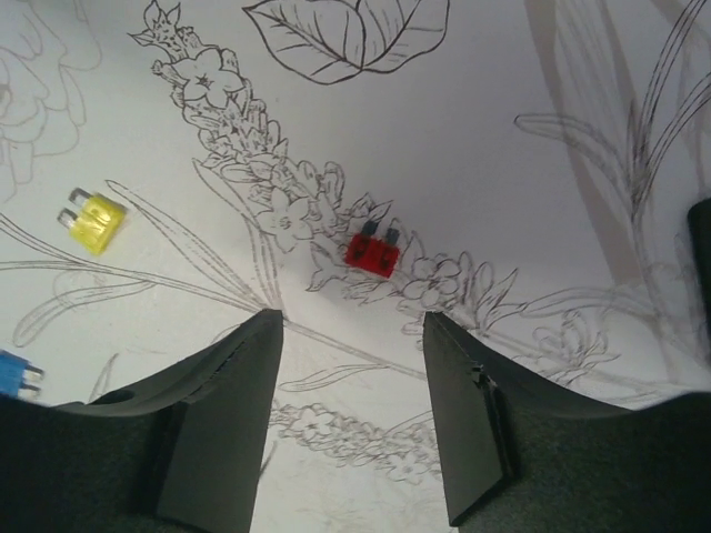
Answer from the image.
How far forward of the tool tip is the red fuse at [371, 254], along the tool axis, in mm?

28mm.

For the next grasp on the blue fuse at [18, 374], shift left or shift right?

Left.

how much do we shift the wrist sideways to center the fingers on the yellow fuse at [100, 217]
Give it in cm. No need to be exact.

Left 9cm.

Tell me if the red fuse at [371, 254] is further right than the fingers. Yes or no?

Yes.

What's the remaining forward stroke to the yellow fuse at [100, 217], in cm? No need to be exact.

3cm.

